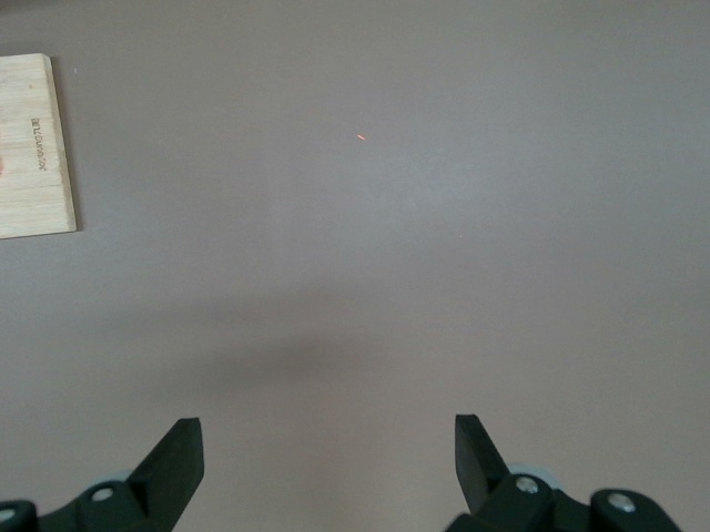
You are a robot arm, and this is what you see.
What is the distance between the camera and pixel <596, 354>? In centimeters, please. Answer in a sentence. It's 61.8 cm away.
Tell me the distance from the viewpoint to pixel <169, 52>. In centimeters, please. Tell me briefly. About 58.1 cm.
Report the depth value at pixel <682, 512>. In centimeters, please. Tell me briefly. 63.9 cm from the camera.
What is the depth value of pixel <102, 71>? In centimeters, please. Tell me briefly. 58.3 cm from the camera.
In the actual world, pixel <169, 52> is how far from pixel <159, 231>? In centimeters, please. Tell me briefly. 24.4 cm or so.
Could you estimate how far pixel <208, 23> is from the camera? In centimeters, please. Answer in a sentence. It's 57.8 cm away.
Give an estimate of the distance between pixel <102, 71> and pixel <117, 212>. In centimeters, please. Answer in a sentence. The distance is about 19.2 cm.
